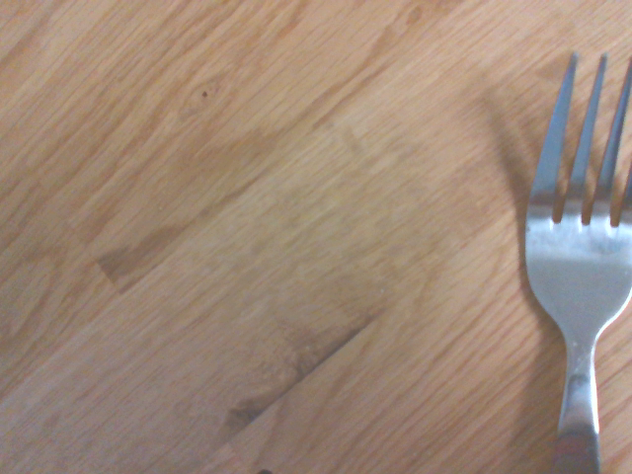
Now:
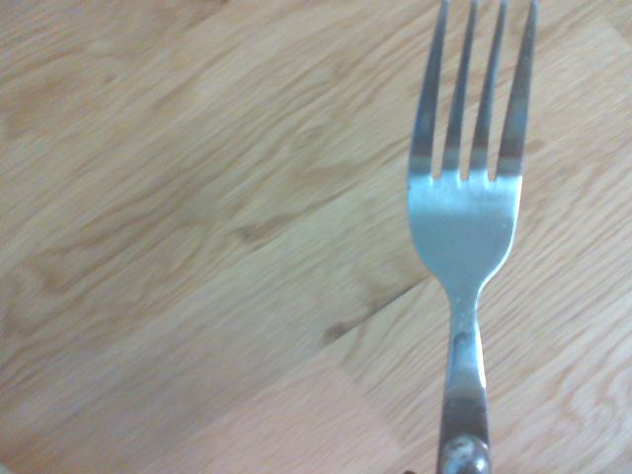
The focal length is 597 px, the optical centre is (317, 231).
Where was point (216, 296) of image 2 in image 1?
[79, 362]
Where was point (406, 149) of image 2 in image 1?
[341, 104]
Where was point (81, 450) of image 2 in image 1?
out of view
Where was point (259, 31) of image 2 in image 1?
out of view
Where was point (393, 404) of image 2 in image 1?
out of view
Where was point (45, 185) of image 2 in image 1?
out of view
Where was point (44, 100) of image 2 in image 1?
out of view
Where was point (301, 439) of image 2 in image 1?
out of view
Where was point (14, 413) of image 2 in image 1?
out of view
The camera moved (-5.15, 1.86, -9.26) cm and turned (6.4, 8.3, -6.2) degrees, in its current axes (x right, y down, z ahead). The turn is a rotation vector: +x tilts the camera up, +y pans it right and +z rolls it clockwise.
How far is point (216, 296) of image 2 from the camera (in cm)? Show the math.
In image 1: (79, 362)
Lens distortion: small
With the camera's turn undone = (79, 362) rotated by (-6.4, -8.3, 6.2) degrees = (-56, 412)
Disparity in x = -56 - 216 = -272 px
Pixels from centre = -56 - 317 = -373 px
Depth = (focal length * move right - pixels from centre * move ahead) / disparity = (597 * (-5.15) - (-373) * (-9.26)) / (-272) = (-3074.55 - 3453.98) / (-272) = -6528.53 / (-272) = 24.0 cm
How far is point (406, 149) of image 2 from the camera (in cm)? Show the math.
In image 1: (341, 104)
Lens distortion: small
With the camera's turn undone = (341, 104) rotated by (-6.4, -8.3, 6.2) degrees = (265, 171)
Disparity in x = 265 - 406 = -141 px
Pixels from centre = 265 - 317 = -52 px
Depth = (focal length * move right - pixels from centre * move ahead) / disparity = (597 * (-5.15) - (-52) * (-9.26)) / (-141) = (-3074.55 - 481.52) / (-141) = -3556.07 / (-141) = 25.2 cm
